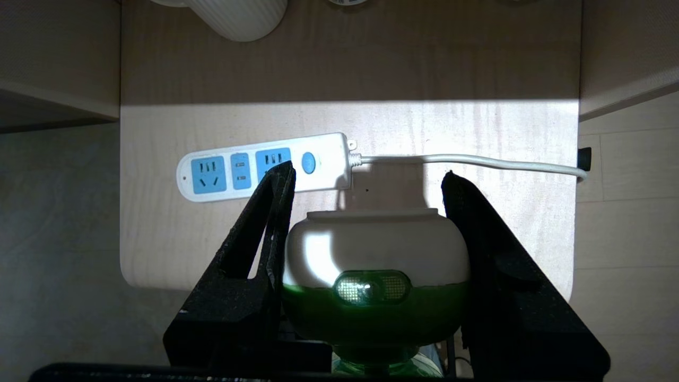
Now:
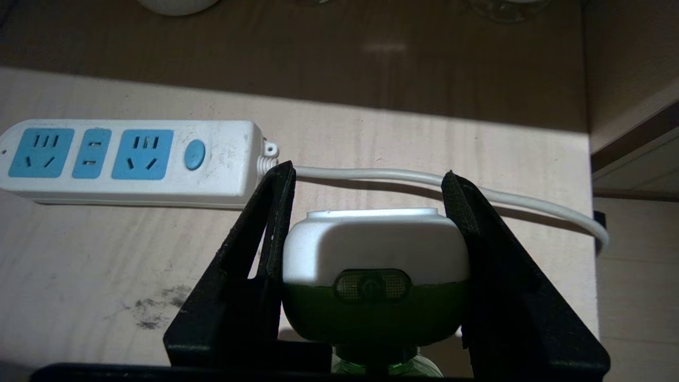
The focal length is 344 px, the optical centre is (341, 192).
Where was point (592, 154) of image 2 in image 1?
[581, 115]
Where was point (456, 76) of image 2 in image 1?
[479, 63]
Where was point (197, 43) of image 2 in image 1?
[274, 62]
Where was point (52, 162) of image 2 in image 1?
[217, 181]
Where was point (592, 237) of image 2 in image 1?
[575, 177]
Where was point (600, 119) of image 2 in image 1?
[590, 85]
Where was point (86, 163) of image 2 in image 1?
[239, 178]
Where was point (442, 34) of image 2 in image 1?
[466, 25]
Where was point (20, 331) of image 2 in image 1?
hidden
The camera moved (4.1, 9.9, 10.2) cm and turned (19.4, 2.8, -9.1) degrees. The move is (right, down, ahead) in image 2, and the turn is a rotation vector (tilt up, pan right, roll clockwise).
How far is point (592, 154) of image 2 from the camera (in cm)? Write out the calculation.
In image 1: (581, 115)
Lens distortion: small
Corrected for the turn = (581, 115) rotated by (-19.4, -2.8, 9.1) degrees = (557, 269)
Disparity in y = 269 − 154 = 115 px
Pixels from centre = 269 − 192 = 77 px
Depth = (focal length × move down − pixels from centre × move ahead) / disparity = (344 × 9.9 − 77 × 10.2) / 115 = (3405.6 − 785.4) / 115 = 2620.2 / 115 = 22.8 cm
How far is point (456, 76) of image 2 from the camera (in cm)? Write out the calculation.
In image 1: (479, 63)
Lens distortion: small
Corrected for the turn = (479, 63) rotated by (-19.4, -2.8, 9.1) degrees = (461, 206)
Disparity in y = 206 − 76 = 130 px
Pixels from centre = 206 − 192 = 14 px
Depth = (focal length × move down − pixels from centre × move ahead) / disparity = (344 × 9.9 − 14 × 10.2) / 130 = (3405.6 − 142.8) / 130 = 3262.8 / 130 = 25.1 cm
